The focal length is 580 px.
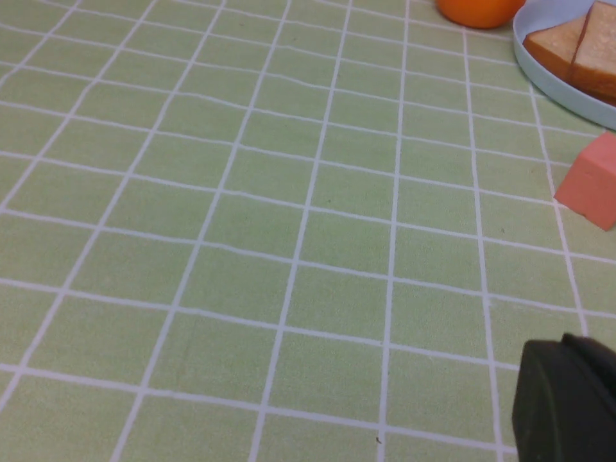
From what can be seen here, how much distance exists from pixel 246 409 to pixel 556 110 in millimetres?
328

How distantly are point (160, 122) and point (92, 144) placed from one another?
0.043 m

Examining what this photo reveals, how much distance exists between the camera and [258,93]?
39.7cm

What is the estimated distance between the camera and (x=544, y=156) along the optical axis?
0.385 metres

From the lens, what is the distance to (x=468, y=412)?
9.54 inches

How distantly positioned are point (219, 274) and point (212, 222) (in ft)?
0.118

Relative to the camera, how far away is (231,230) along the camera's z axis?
11.85 inches

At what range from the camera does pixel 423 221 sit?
0.326m

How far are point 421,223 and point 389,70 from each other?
17.1cm

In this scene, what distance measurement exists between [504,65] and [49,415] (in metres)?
0.412

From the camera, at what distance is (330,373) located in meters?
0.248

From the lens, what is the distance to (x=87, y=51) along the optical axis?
0.402 metres

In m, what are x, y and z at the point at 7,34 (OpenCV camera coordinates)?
(-0.202, -0.132, 0.403)

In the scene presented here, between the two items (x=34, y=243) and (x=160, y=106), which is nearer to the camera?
(x=34, y=243)

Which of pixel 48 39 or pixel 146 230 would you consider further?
pixel 48 39

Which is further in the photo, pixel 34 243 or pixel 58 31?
pixel 58 31

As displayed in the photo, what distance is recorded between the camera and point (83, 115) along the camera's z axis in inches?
13.85

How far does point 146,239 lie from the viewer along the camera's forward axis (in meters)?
0.290

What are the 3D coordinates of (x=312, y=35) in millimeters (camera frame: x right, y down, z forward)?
(4, -157, 468)

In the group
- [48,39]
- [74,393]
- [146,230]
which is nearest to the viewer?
[74,393]

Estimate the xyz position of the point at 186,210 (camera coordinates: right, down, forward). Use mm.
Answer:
(-63, -11, 307)

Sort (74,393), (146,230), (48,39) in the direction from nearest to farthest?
(74,393), (146,230), (48,39)
